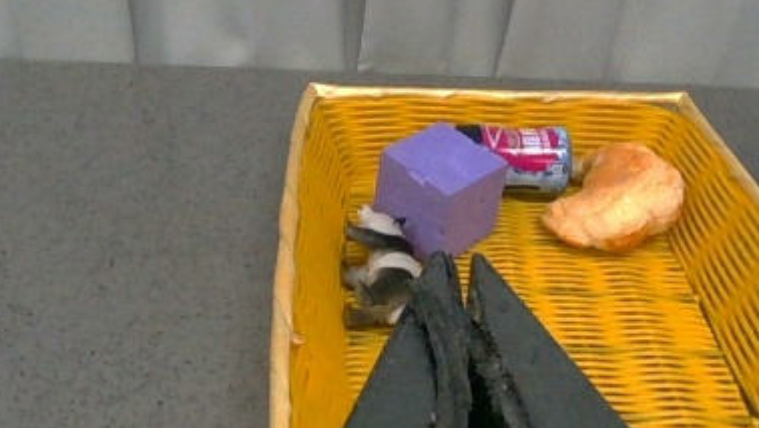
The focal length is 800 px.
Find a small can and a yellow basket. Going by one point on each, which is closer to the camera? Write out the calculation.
Small can: pixel (537, 151), depth ≈ 53.6 cm
Yellow basket: pixel (715, 334), depth ≈ 46.5 cm
Compare the depths: 46.5 < 53.6
Closer: yellow basket
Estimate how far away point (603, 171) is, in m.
0.52
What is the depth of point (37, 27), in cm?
68.0
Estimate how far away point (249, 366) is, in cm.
43.5
